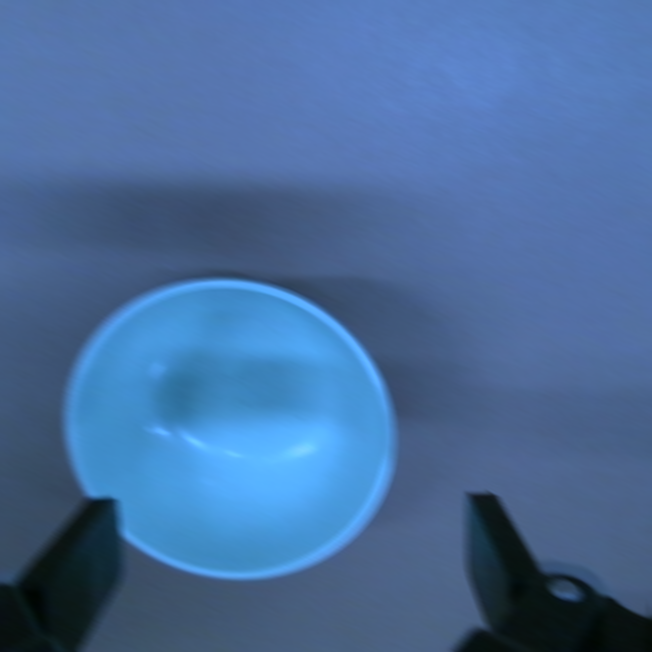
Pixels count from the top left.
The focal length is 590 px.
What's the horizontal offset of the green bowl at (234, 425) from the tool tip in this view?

Left by 4 cm.

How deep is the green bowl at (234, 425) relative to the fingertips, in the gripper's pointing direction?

Approx. 12 cm.

